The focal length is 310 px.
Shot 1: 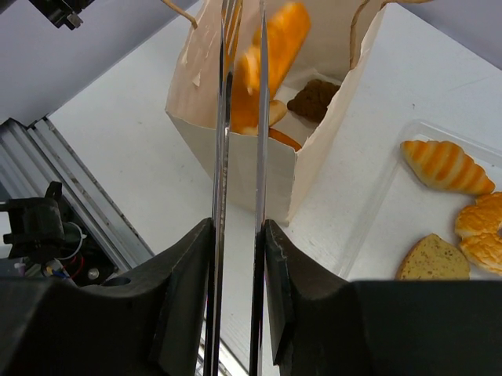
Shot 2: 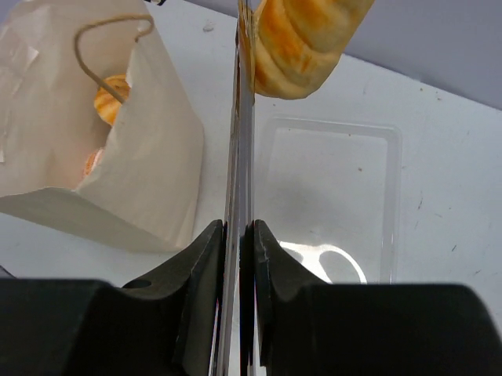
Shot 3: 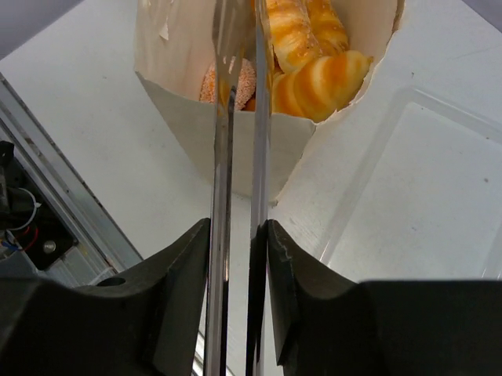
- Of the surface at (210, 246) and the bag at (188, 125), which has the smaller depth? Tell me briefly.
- It's the surface at (210, 246).
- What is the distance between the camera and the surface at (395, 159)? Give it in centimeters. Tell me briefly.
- It's roughly 48.7 centimeters from the lens.
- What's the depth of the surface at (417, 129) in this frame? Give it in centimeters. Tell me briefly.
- That's 49.5 centimeters.
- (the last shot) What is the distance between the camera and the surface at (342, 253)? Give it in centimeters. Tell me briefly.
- The depth is 46.3 centimeters.
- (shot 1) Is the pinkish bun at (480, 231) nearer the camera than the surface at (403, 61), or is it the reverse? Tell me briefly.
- The closer one is the pinkish bun at (480, 231).
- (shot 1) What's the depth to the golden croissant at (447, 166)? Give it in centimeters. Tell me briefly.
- Maybe 47.3 centimeters.
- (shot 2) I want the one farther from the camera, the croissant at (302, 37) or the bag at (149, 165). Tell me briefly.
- The farther one is the bag.
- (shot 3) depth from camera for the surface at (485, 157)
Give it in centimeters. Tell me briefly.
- 48.2 centimeters or so.
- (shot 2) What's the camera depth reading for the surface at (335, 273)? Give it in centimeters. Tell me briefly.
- Approximately 48.8 centimeters.
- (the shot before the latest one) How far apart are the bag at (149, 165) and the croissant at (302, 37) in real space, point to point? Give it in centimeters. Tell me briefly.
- They're about 22.2 centimeters apart.
